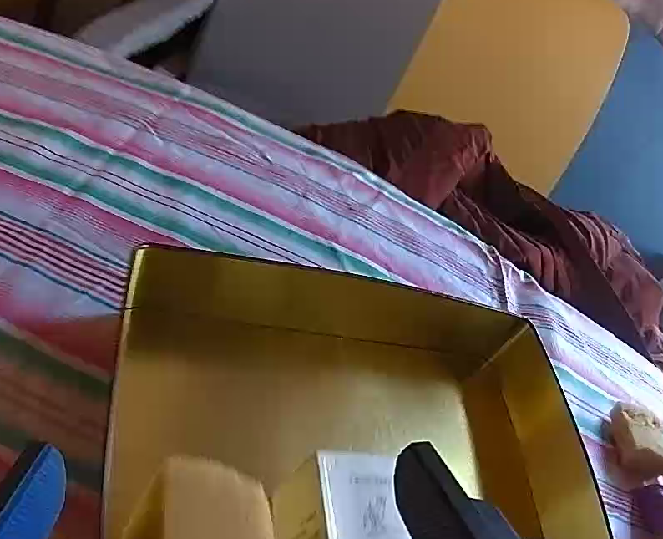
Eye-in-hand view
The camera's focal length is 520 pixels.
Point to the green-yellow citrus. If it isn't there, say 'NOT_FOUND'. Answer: NOT_FOUND
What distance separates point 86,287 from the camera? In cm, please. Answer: 26.8
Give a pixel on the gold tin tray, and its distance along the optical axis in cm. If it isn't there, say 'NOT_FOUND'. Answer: 322,299, 30.1 cm
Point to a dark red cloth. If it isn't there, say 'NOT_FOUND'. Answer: 533,215
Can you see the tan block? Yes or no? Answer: yes
